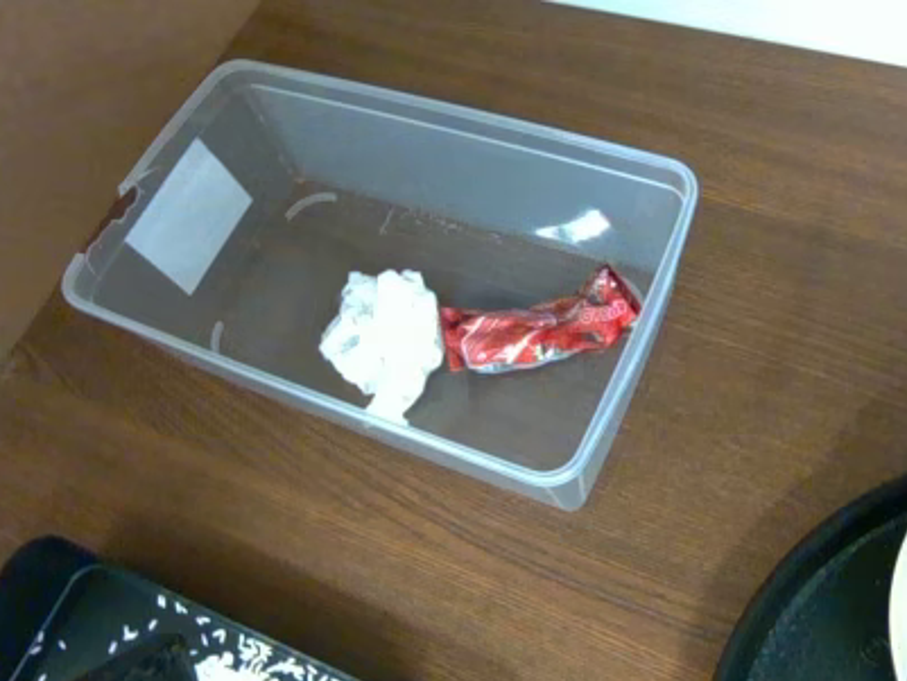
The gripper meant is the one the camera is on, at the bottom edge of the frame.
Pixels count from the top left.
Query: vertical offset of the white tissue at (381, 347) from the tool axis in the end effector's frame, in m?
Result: down by 0.09
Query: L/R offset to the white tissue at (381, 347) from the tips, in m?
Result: left by 0.11
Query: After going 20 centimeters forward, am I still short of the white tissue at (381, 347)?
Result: yes
